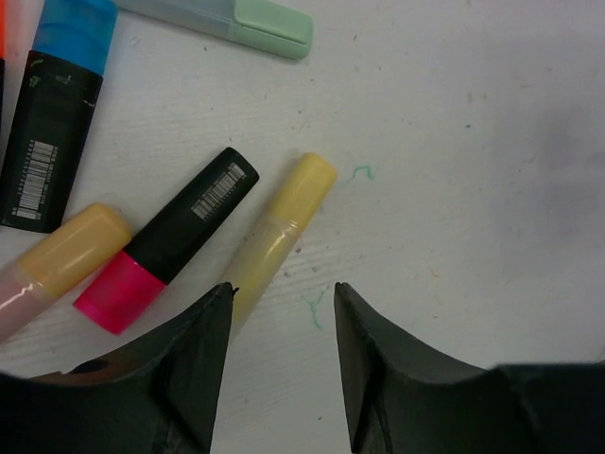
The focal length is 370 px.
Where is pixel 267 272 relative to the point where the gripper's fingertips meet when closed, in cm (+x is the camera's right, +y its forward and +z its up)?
(-1.4, 4.8, 0.2)

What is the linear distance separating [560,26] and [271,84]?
264 mm

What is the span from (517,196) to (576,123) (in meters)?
0.097

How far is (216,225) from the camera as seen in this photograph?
18.7 centimetres

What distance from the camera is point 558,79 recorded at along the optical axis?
306 mm

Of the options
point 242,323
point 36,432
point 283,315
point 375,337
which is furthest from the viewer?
point 283,315

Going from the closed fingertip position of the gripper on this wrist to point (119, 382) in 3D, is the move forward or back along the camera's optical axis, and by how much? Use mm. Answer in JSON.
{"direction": "back", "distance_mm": 86}

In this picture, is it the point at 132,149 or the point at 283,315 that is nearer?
the point at 132,149

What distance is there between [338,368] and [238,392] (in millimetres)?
66

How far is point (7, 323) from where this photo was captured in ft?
0.496

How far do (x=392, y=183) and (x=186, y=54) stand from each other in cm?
14.4

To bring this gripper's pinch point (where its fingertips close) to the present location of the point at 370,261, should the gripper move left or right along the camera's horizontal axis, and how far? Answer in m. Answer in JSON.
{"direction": "right", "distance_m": 0.049}

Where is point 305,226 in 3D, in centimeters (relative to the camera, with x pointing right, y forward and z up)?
(-0.2, 20.6, 0.2)

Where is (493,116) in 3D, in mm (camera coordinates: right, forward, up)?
(141, 278, 86)

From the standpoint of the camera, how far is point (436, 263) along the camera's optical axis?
266 mm

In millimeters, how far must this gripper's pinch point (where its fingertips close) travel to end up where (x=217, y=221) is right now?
61

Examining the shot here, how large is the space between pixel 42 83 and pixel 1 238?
69 millimetres

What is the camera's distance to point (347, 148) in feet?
0.747

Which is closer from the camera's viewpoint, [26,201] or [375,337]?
[375,337]

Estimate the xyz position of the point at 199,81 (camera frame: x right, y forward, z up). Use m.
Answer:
(-0.056, 0.188, 0.076)

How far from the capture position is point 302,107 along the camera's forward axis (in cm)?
21.3

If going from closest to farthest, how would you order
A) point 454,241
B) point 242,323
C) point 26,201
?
1. point 26,201
2. point 242,323
3. point 454,241

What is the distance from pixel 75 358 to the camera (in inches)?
6.88

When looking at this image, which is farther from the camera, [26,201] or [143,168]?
[143,168]

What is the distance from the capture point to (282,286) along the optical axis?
21.8cm

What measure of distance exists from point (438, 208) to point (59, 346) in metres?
0.240

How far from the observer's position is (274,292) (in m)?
0.216
